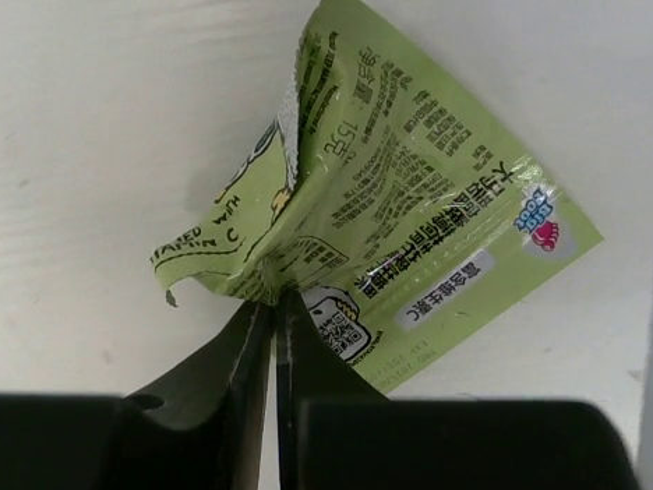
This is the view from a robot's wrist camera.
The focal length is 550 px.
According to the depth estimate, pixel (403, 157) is 13.4cm from the camera.
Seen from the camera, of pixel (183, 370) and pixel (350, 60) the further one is pixel (350, 60).
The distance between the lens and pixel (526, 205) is 14.3cm.
